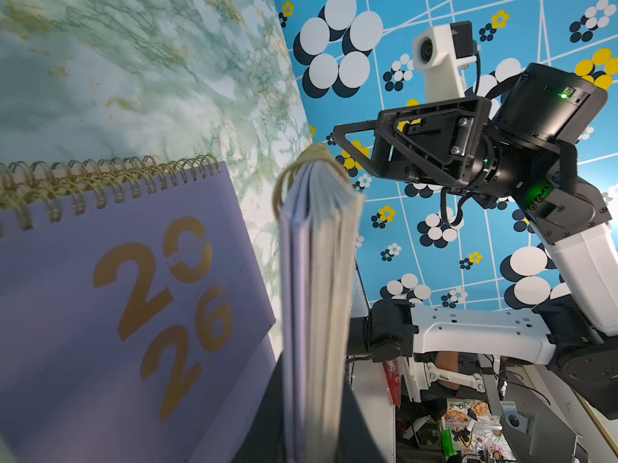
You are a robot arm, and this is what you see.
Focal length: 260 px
the depth at the spot at pixel (137, 411)? Use a full sentence. From where the picture was taken, the spot at pixel (137, 411) is about 11.6 cm away.
What is the depth value of the spot at pixel (179, 216)? Use a full sentence. Measured from the camera, the spot at pixel (179, 216) is 15.1 cm away.
Find the depth of the spot at pixel (432, 107). Use a full sentence. The range from the camera to the spot at pixel (432, 107) is 20.4 cm.
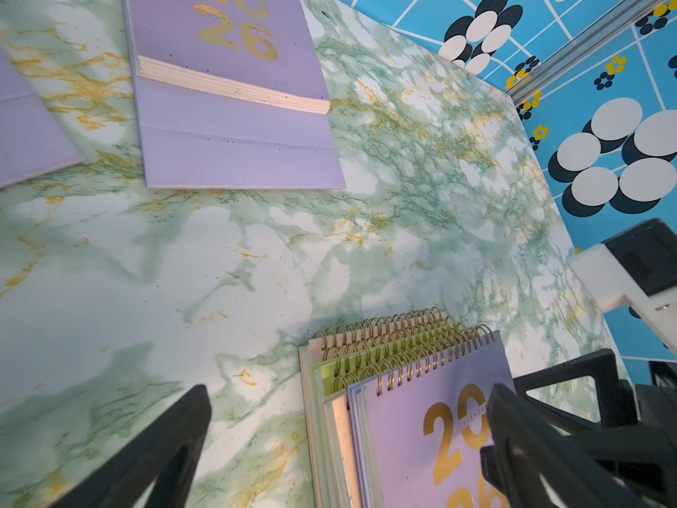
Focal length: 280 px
the depth at the spot at pixel (433, 168)? Use a full sentence. From where the picture was taken, the spot at pixel (433, 168) is about 36.3 cm away.
What is the depth value of the spot at pixel (403, 304)? Use a full sentence. Measured from the camera, the spot at pixel (403, 304) is 26.7 cm away.
Find the depth of the spot at pixel (571, 110). Use a full sentence. The range from the camera to the spot at pixel (571, 110) is 62.8 cm.
